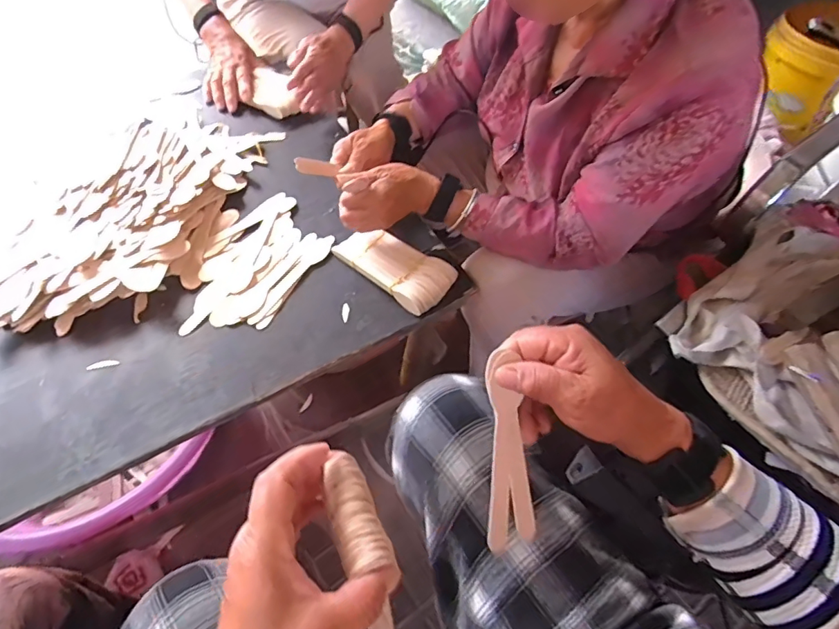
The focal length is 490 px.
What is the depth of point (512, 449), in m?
0.36
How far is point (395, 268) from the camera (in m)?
0.64
